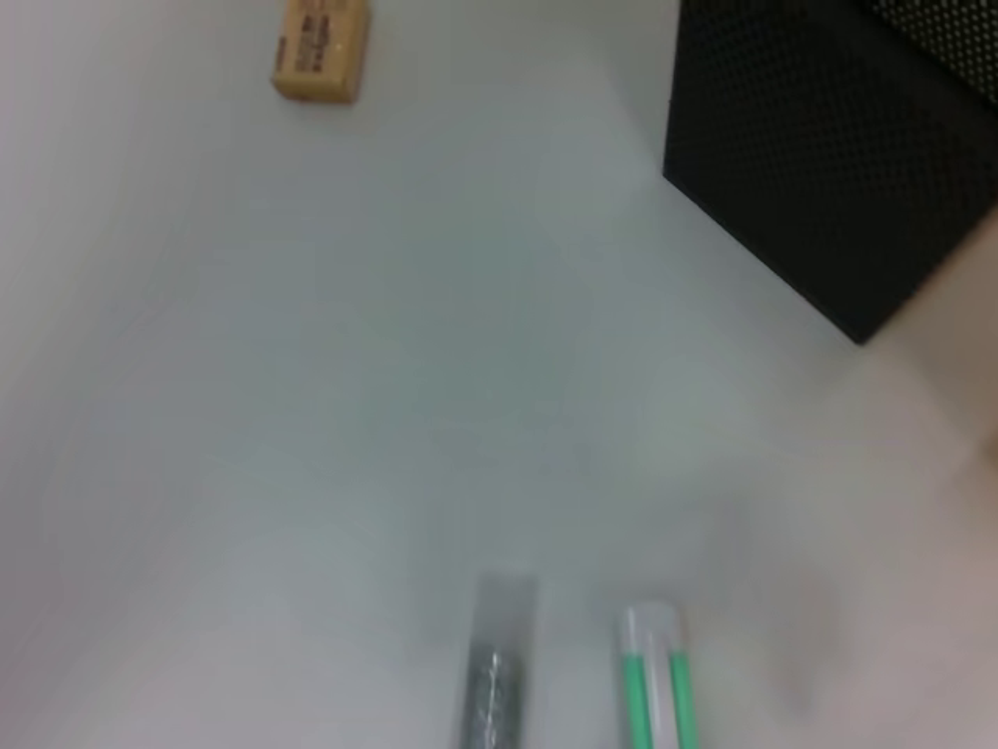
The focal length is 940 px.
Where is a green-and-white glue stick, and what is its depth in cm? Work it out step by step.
Pixel: (657, 663)
Opposite edges: (624, 681), (689, 673)
Apparent size = sqrt((689 - 624)^2 + (681 - 673)^2) = 65 px
True size ≈ 1.5 cm
Depth = focal length * true size / apparent size = 940 * 1.5 / 65 = 21.7 cm
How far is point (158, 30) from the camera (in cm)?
29.2
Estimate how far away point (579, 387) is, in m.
0.251
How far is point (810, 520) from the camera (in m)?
0.237
